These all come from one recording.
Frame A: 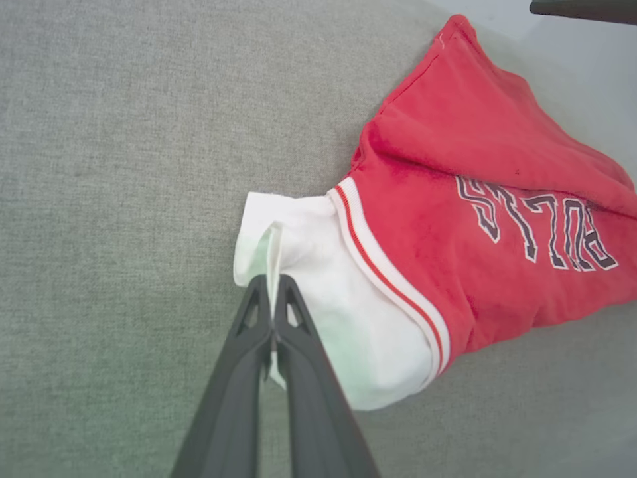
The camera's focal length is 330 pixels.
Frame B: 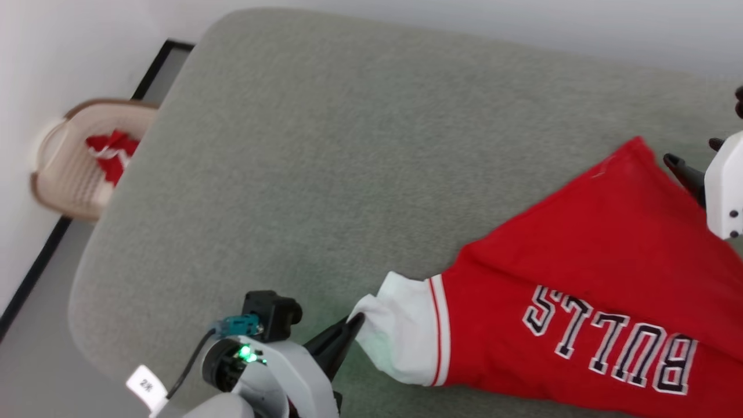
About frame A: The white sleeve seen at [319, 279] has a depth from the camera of 14.5 cm.
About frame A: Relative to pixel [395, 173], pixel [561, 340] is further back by 4.1 cm.
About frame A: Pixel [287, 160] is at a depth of 17.7 cm.
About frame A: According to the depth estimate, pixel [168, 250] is 14.1 cm from the camera.
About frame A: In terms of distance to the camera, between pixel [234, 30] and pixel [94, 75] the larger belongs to pixel [234, 30].
